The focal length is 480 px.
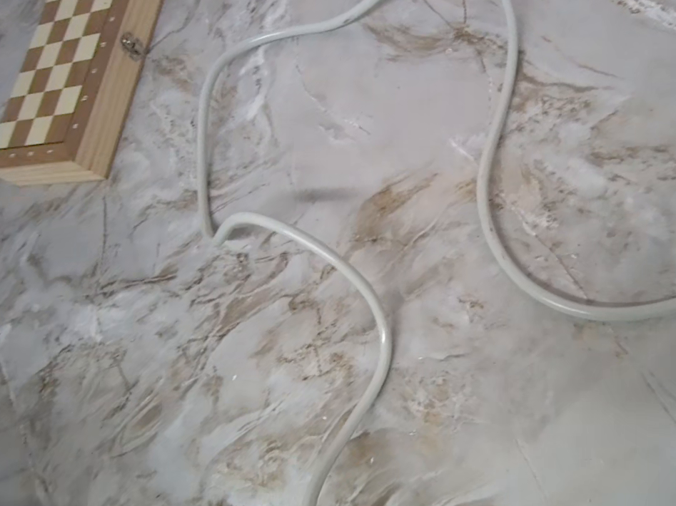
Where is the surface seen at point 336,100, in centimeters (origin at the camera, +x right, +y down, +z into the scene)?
(0.3, -10.4, 37.6)

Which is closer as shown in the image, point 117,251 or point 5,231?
point 117,251

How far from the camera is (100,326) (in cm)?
42.3

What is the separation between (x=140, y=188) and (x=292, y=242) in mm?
169

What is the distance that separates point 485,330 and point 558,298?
0.146 feet

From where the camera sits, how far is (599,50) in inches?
10.86

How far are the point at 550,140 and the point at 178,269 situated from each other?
28.3 centimetres

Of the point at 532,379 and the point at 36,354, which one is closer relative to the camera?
the point at 532,379

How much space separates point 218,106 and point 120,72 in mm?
113

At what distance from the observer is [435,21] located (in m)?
0.351

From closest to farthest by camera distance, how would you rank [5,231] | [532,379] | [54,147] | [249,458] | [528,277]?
[532,379], [528,277], [249,458], [54,147], [5,231]

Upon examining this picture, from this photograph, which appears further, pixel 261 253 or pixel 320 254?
pixel 261 253

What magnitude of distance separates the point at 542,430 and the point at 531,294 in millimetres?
67

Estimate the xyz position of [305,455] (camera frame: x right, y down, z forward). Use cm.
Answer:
(-1.8, 11.3, 29.1)

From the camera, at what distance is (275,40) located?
43.4 centimetres

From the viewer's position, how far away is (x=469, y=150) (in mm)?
302

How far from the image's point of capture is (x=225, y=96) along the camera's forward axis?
0.442m

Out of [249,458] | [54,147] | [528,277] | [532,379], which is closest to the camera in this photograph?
[532,379]

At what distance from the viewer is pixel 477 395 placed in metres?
0.246

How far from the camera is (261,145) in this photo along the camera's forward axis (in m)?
0.400

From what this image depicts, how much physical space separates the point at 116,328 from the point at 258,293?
129 mm

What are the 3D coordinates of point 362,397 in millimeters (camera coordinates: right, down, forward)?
(16, 80, 283)

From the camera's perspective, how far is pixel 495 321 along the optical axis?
0.835 feet
